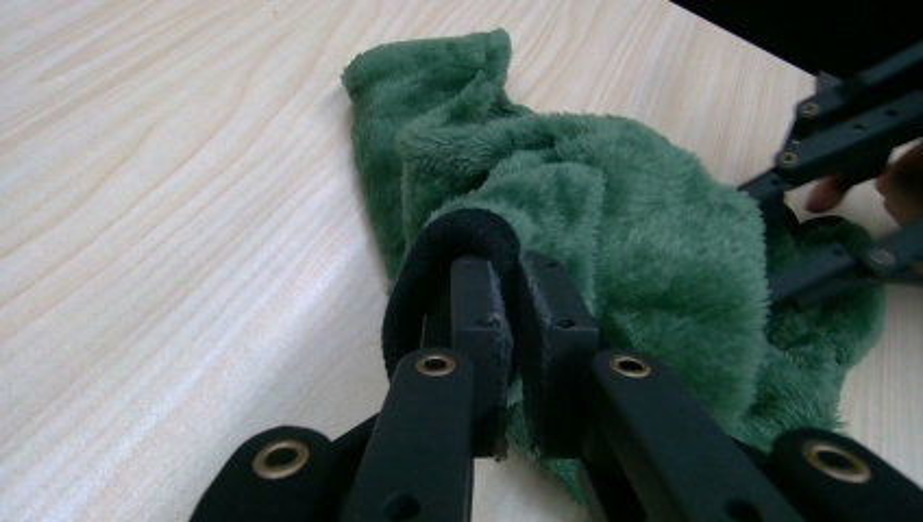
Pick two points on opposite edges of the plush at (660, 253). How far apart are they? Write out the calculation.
Physical size ≈ 22.9 cm
Endpoints: (354, 111), (867, 350)
Apparent size = sqrt((867 - 354)^2 + (350 - 111)^2) = 566 px
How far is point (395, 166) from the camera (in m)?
0.19
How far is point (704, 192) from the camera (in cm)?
13.8
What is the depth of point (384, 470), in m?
0.05
